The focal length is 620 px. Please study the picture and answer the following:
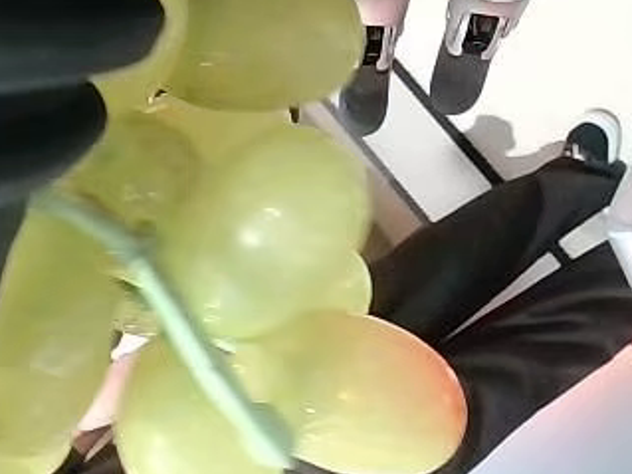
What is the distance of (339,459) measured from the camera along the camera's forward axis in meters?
0.107

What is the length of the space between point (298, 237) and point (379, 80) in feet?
0.303

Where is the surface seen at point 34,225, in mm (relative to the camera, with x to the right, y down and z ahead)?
(-40, -2, 89)

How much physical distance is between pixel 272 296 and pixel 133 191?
0.088 ft

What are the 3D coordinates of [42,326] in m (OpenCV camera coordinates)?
(-0.041, 0.014, 0.094)

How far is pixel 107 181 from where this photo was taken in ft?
0.312

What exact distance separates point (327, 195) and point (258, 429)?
4.0cm

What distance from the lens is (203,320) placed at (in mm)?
97

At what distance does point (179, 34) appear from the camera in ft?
0.320

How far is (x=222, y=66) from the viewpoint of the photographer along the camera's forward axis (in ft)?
0.332

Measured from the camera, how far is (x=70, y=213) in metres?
0.088

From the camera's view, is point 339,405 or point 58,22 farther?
point 339,405

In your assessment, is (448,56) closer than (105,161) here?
No

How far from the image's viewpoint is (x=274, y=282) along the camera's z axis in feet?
0.320

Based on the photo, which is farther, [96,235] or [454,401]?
[454,401]

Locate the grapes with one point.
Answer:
(228, 280)

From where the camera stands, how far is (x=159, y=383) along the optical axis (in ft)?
0.329
